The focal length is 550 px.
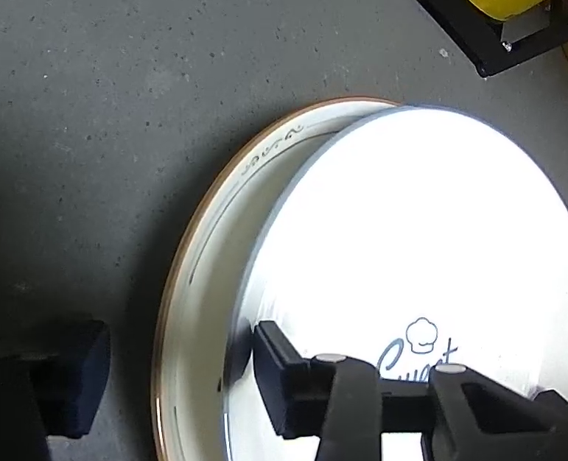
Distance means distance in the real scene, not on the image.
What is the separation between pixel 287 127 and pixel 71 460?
0.425ft

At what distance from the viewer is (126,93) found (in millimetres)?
184

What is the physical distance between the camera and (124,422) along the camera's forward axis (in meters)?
0.169

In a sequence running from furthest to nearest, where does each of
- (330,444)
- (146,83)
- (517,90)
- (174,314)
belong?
(517,90) > (146,83) > (174,314) > (330,444)

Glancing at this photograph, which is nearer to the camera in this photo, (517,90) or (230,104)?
(230,104)

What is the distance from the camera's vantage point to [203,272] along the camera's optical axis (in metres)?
0.149

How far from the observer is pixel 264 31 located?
22.4 centimetres

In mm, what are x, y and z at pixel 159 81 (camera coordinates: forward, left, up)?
(193, 45, 55)

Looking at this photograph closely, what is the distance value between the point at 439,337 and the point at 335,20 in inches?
6.04

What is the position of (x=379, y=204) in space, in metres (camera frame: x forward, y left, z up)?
(0.200, -0.036, 0.009)

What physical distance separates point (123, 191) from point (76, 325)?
0.168ft

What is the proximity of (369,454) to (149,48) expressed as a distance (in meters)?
0.167

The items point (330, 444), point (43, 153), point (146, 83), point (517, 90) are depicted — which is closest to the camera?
point (330, 444)

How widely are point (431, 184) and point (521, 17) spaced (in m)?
0.253

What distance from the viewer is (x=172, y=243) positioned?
0.188 metres

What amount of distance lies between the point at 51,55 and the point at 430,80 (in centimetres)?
20.0

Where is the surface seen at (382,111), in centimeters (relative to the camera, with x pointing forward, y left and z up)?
(18.5, -3.5, 4.1)

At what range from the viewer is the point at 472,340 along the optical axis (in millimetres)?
233

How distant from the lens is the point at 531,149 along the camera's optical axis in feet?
1.123

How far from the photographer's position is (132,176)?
183 millimetres

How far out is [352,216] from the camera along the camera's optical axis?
19.5cm

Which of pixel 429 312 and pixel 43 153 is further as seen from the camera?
pixel 429 312

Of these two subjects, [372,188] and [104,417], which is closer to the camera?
[104,417]
